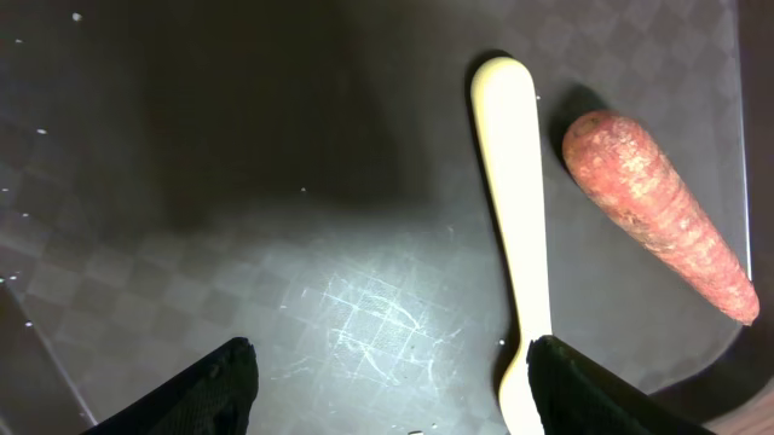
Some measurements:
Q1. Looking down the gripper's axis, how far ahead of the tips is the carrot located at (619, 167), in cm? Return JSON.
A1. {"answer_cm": 4.8}

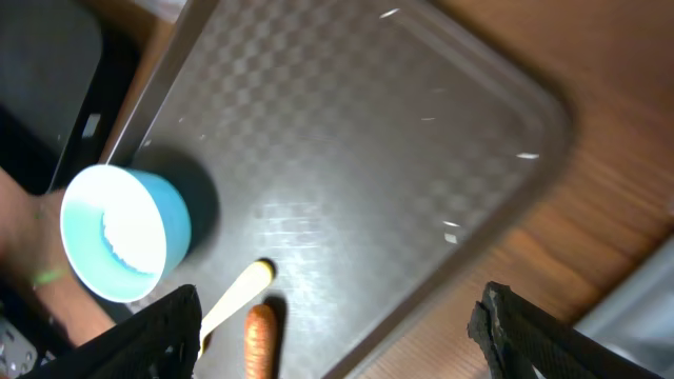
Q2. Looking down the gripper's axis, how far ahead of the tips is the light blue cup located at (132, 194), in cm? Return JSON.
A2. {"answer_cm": 22.7}

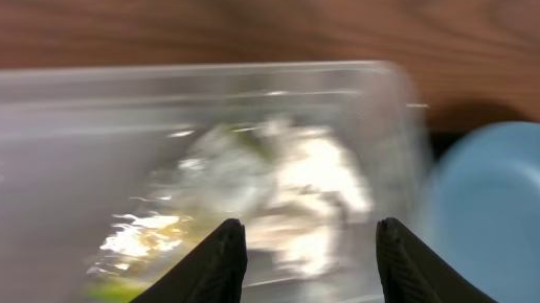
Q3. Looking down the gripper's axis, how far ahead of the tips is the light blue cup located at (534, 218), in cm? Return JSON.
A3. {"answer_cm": 15.6}

